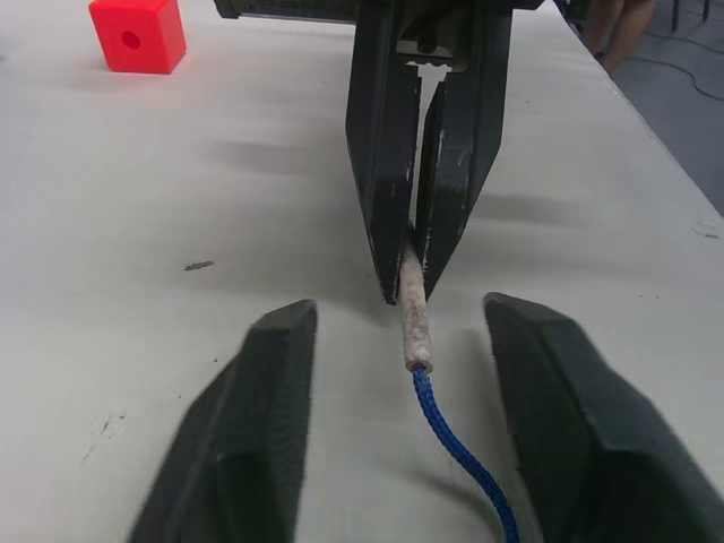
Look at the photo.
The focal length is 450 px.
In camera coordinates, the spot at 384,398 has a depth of ten centimetres.
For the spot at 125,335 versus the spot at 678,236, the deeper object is the spot at 678,236.
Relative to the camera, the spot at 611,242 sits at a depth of fourteen centimetres.
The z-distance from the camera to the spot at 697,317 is twelve centimetres.
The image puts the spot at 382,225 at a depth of ten centimetres.
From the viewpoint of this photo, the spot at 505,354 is nine centimetres away.
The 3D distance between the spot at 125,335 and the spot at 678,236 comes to seventeen centimetres.
